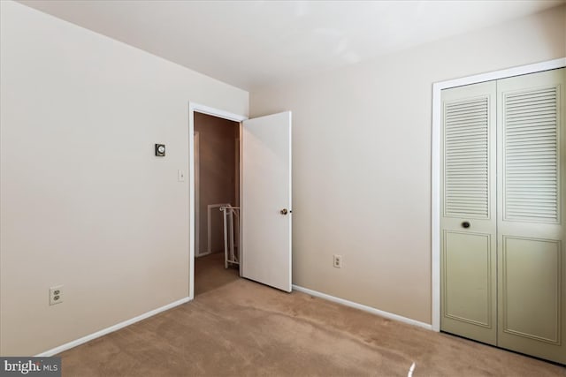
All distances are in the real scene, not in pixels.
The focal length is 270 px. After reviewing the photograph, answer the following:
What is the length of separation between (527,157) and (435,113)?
0.69 metres

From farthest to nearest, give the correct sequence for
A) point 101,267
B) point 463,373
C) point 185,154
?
point 185,154 → point 101,267 → point 463,373

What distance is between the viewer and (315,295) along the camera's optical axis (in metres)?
2.95

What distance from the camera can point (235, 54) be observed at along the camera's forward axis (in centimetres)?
248

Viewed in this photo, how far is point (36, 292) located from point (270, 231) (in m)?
2.01

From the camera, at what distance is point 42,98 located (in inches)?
73.7

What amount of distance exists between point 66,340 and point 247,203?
2.01 metres

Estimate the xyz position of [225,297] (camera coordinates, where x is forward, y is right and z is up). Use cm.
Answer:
(288, -60, -115)

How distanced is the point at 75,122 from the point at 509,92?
3150 millimetres

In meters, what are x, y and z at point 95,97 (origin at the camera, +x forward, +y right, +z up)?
(2.13, -1.45, 0.71)

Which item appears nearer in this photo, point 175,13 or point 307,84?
point 175,13

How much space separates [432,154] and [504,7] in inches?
40.9

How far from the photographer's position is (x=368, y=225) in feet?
8.52

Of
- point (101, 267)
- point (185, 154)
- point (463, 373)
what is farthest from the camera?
point (185, 154)

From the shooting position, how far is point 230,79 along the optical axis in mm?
3104

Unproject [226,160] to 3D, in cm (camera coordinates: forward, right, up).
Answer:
(506, -104, 52)

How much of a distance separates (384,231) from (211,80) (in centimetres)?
240

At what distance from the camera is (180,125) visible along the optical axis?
271cm

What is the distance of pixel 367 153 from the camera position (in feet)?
8.48

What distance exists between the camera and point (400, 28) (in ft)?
6.72

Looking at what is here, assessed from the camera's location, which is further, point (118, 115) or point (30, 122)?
point (118, 115)

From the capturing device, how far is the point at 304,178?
9.96 feet

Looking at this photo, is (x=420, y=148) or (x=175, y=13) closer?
(x=175, y=13)
